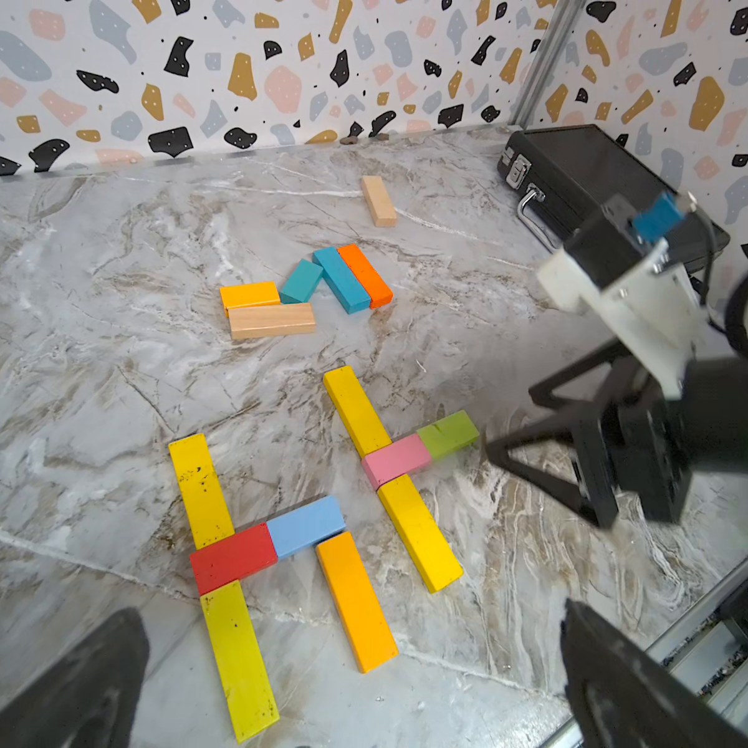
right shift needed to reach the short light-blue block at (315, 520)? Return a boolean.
false
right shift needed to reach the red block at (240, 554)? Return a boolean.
false
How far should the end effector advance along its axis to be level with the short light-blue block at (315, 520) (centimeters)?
Approximately 19.8 cm.
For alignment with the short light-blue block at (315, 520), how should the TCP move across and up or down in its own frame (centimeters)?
You'd move 2.9 cm left and 15.6 cm down.
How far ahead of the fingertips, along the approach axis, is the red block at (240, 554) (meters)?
I'd say 0.170 m.
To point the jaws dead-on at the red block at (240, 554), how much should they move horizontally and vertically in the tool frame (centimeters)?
Move the gripper 8.4 cm left and 16.2 cm down.
